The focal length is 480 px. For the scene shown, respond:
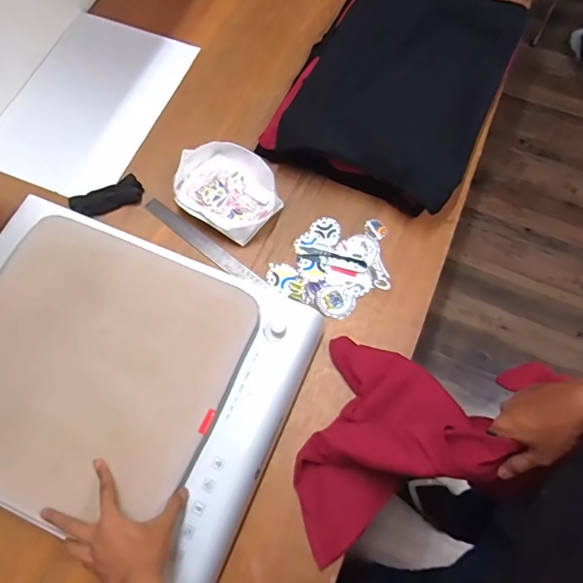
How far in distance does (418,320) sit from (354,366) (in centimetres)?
14.1

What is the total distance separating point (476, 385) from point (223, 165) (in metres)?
1.12

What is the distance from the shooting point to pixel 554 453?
51.4 cm

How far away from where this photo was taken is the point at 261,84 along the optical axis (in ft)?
3.29

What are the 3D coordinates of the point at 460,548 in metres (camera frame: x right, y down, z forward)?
(0.485, 0.739, 1.385)

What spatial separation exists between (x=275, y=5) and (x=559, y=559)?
1111mm

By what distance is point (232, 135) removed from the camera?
1010 mm

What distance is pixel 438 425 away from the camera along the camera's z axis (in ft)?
2.09

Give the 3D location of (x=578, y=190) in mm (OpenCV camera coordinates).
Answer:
(1104, -388, 1850)

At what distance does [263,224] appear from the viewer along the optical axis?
2.768 feet

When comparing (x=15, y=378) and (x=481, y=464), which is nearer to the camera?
(x=481, y=464)

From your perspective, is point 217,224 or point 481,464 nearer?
point 481,464

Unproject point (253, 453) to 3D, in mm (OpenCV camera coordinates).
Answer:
(-55, 231, 685)

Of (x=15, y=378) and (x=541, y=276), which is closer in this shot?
(x=15, y=378)

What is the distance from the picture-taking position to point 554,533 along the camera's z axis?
1.600 feet

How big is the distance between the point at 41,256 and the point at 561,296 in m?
1.62

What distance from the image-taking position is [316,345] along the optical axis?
749 mm

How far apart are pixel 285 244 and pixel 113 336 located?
33.6 cm

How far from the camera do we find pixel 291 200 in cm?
88.2

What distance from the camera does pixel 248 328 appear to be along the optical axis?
72.0 cm

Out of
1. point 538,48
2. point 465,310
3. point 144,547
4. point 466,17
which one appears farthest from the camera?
point 538,48

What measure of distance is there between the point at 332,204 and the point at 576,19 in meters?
1.99

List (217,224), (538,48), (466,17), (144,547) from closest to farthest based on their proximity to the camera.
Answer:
(144,547) < (217,224) < (466,17) < (538,48)
